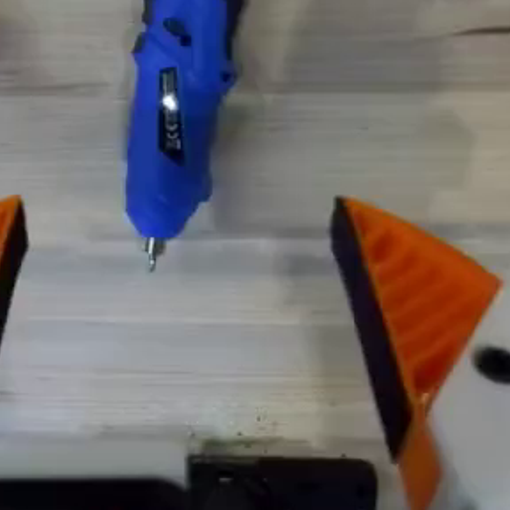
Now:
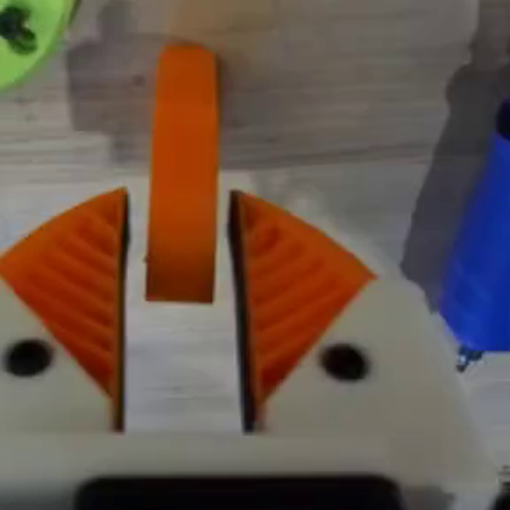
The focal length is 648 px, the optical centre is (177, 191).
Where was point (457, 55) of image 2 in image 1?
[124, 18]
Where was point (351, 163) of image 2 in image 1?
[68, 96]
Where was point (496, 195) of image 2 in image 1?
[135, 95]
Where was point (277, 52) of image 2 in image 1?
[13, 8]
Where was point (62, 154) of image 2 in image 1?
out of view
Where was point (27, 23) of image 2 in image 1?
out of view
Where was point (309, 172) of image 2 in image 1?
[40, 101]
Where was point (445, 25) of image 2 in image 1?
out of view
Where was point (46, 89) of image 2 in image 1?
out of view
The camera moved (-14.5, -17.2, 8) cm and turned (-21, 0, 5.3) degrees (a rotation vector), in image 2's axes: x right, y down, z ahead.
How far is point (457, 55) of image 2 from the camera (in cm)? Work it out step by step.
In image 1: (124, 18)
Lens distortion: small
Corrected for the turn = (124, 18) rotated by (21, 0, -5.3) degrees = (83, -271)
Parallax in x = 83 − 457 = -374 px
Pixels from centre = 83 − 177 = -94 px
Depth = (focal length × move right − pixels from centre × move ahead) / parallax = (648 × (-14.5) − (-94) × 8) / (-374) = (-9396 − (-752)) / (-374) = -8644 / (-374) = 23.1 cm
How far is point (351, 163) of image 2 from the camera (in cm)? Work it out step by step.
In image 1: (68, 96)
Lens distortion: small
Corrected for the turn = (68, 96) rotated by (21, 0, -5.3) degrees = (32, -160)
Parallax in y = -160 − 163 = -323 px
Pixels from centre = -160 − 191 = -351 px
Depth = (focal length × move down − pixels from centre × move ahead) / parallax = (648 × (-17.2) − (-351) × 8) / (-323) = (-11145.6 − (-2808)) / (-323) = -8337.6 / (-323) = 25.8 cm
